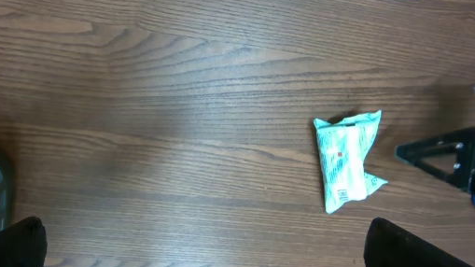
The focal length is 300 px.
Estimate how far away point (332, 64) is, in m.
0.387
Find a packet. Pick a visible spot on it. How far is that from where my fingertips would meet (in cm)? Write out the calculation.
Where the fingertips would meet: pixel (198, 235), depth ≈ 9.5 cm
Packet: pixel (349, 160), depth ≈ 38.5 cm
Ahead = object depth − fingertip depth = 38.5 − 9.5 = 29.0 cm
Right of the fingertips ≈ 18.9 cm
Down from the fingertips ≈ 0.7 cm
Distance = √(ahead² + right² + down²) = √(29.0² + 18.9² + 0.7²) = 34.6 cm
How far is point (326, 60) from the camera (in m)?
0.385
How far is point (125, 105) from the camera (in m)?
0.358
